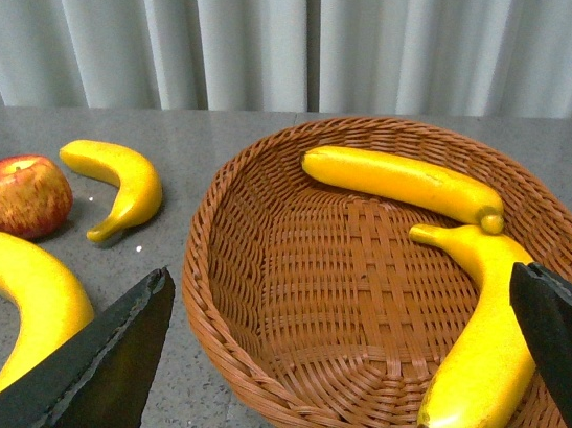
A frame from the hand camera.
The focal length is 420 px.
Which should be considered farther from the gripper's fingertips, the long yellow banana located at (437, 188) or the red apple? The red apple.
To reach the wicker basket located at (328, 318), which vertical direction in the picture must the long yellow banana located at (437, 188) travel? Down.
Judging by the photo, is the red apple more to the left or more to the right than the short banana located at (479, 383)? Left.
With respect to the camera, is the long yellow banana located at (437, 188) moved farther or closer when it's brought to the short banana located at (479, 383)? Closer.
